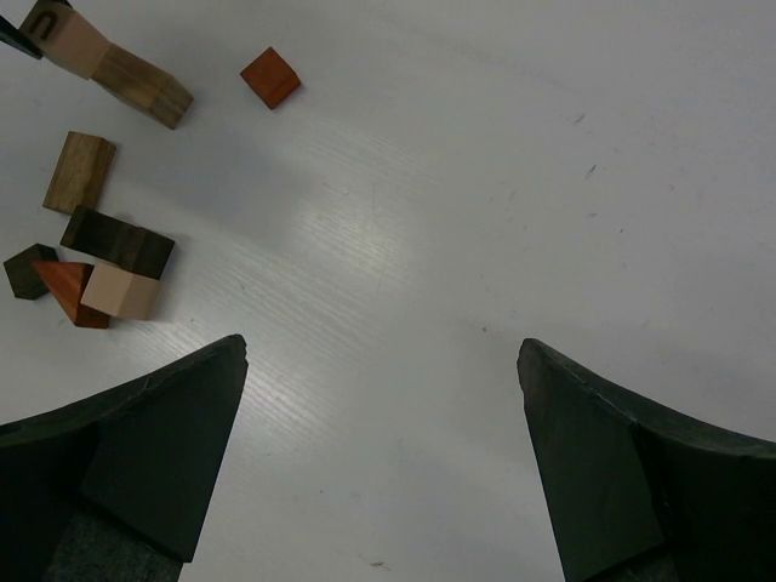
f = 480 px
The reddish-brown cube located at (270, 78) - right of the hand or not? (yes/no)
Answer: no
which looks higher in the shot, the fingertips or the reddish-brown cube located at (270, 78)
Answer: the reddish-brown cube located at (270, 78)
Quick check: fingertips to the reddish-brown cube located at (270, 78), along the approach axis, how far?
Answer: 24.0 cm
